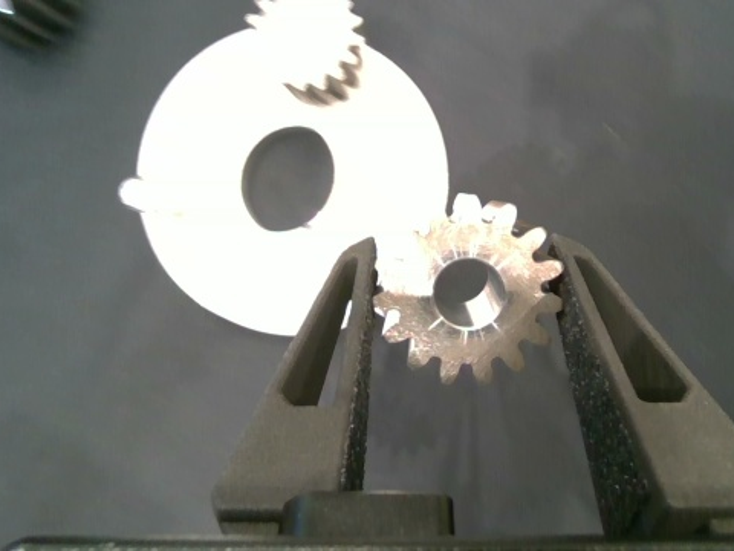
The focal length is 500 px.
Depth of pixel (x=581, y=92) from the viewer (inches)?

Looks like 8.2 in.

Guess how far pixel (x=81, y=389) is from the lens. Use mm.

Close to 254 mm.

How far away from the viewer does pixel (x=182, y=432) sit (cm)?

24.3 cm or so.

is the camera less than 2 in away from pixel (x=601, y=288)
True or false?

false

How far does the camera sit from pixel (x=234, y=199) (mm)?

The camera is 234 mm from pixel (x=234, y=199).

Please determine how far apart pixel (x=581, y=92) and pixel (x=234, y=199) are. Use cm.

They're about 16.2 cm apart.

